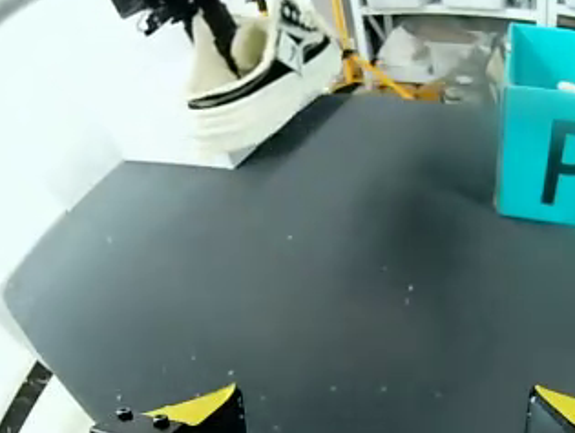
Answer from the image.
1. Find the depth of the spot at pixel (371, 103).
68.3 centimeters
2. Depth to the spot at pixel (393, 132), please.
58.1 centimeters
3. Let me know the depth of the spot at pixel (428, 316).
31.6 centimeters
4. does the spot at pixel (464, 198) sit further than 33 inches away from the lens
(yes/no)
no
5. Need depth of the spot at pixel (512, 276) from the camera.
31.6 centimeters
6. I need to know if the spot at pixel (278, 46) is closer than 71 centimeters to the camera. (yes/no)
yes
